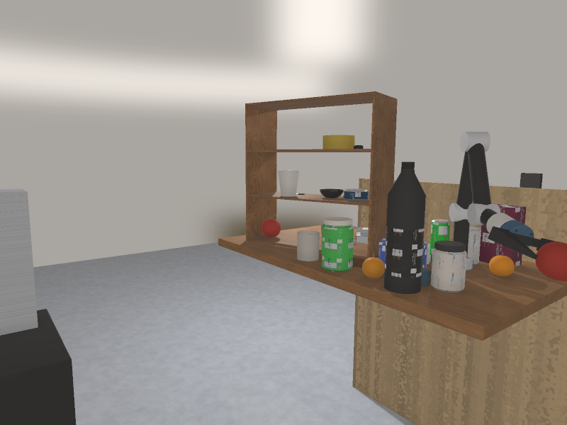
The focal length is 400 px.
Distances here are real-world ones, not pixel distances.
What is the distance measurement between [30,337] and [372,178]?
1490mm

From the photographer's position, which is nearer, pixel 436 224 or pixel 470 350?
pixel 436 224

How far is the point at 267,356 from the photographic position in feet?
8.43

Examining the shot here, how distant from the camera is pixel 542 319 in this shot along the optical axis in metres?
1.45

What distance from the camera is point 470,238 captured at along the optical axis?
1.21m

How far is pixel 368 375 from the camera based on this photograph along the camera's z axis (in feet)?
7.01

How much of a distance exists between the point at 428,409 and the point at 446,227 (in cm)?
109.7

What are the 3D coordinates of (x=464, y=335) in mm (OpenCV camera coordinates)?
(756, 513, 1687)

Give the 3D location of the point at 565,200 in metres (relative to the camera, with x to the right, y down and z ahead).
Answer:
(0.949, -0.039, 1.362)

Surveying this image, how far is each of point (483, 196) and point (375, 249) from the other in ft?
1.31

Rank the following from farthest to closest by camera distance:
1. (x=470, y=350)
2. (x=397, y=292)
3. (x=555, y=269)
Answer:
(x=470, y=350)
(x=397, y=292)
(x=555, y=269)

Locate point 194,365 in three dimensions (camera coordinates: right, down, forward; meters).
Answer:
(-0.541, 0.929, 2.458)

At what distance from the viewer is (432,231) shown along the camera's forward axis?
4.016 feet

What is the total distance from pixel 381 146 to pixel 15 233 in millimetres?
1481

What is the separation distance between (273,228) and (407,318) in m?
0.84

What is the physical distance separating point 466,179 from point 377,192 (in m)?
0.27

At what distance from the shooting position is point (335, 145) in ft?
4.47

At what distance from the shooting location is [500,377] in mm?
1583

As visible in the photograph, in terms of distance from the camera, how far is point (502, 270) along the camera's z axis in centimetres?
108.2

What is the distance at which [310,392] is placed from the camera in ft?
7.14

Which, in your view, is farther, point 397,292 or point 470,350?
point 470,350

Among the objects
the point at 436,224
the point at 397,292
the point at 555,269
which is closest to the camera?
the point at 555,269

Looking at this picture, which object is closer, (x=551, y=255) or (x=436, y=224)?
(x=551, y=255)
